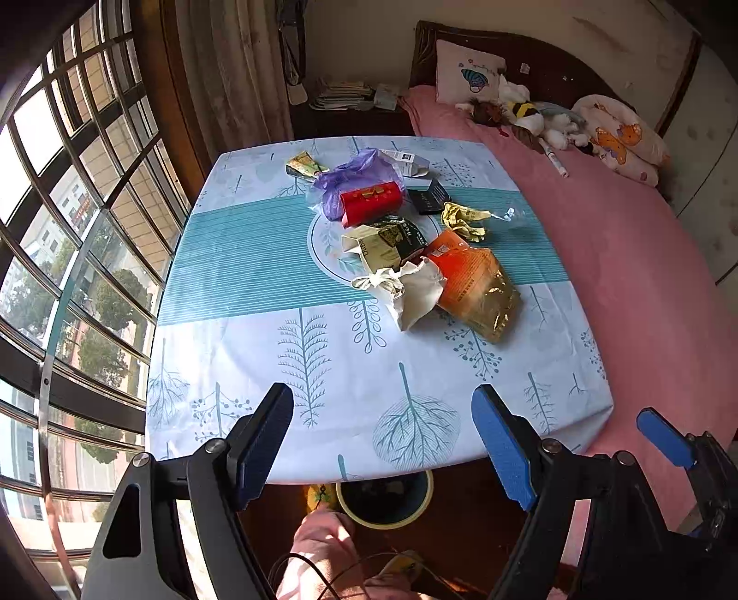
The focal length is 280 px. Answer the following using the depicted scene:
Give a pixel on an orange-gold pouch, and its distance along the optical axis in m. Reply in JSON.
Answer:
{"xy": [475, 288], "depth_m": 0.354}

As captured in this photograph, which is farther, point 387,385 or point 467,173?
point 467,173

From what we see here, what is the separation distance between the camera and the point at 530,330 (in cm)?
36.5

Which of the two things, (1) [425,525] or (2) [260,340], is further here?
(1) [425,525]

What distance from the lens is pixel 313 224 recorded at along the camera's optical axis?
42.5 centimetres

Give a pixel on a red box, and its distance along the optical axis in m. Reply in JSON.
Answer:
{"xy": [371, 203], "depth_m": 0.383}

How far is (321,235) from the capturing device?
0.416 meters

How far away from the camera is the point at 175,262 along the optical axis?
37.8 cm

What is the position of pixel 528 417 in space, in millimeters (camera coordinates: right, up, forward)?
(189, -129, 308)

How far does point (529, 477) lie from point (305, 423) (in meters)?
0.270

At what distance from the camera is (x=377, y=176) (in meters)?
0.422

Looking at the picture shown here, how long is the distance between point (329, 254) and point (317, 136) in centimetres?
102.4

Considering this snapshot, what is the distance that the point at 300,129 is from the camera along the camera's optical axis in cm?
103.8

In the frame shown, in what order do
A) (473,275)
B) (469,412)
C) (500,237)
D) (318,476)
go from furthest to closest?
(500,237) > (473,275) > (469,412) > (318,476)

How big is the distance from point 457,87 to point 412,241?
45.59 inches

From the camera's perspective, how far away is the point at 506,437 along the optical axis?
0.275 ft

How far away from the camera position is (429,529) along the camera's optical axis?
2.420 feet

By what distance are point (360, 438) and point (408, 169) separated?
0.458 metres

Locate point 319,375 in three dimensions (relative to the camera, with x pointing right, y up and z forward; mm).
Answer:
(-71, -68, 320)
